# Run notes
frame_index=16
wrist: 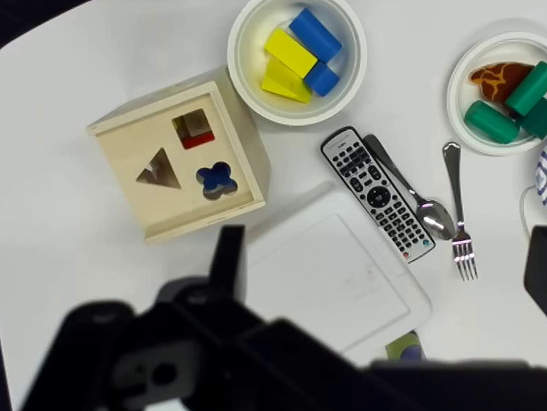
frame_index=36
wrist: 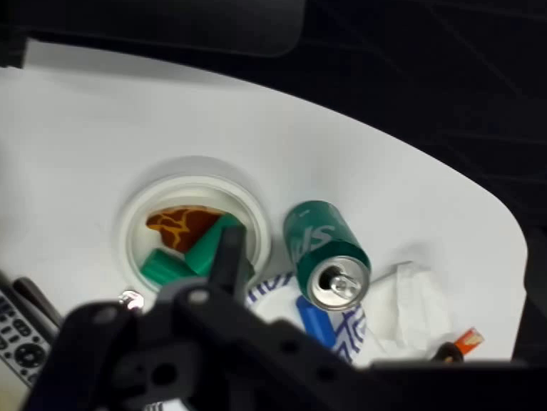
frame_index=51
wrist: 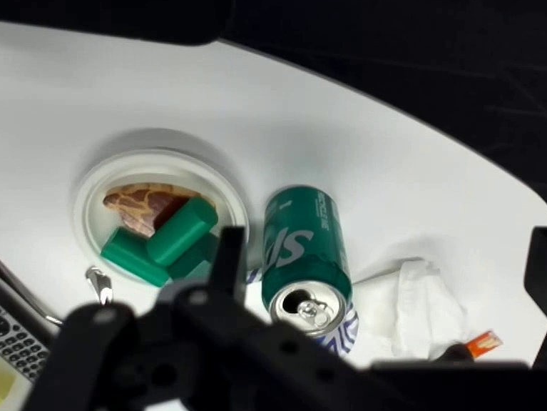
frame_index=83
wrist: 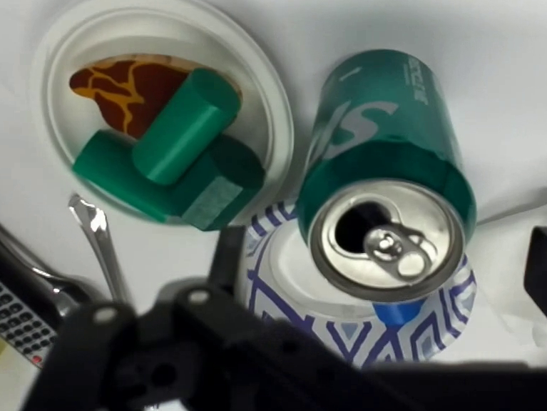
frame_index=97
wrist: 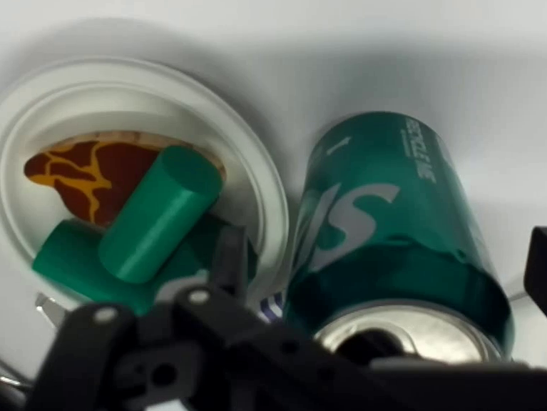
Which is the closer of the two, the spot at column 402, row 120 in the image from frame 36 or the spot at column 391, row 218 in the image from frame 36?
The spot at column 391, row 218 in the image from frame 36.
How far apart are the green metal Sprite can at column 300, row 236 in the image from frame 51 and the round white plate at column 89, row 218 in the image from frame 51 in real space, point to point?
That's roughly 19.6 cm.
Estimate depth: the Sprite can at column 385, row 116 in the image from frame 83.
It's roughly 19.7 cm from the lens.
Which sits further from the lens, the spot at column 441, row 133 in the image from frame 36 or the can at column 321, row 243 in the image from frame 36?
The spot at column 441, row 133 in the image from frame 36 lies farther out.
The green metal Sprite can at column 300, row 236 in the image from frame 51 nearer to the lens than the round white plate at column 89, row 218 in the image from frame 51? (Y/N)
Y
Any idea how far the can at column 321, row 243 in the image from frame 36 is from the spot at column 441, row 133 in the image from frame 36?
My estimate is 111.9 cm.
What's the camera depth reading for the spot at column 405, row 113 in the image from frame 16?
65.4 cm, roughly.
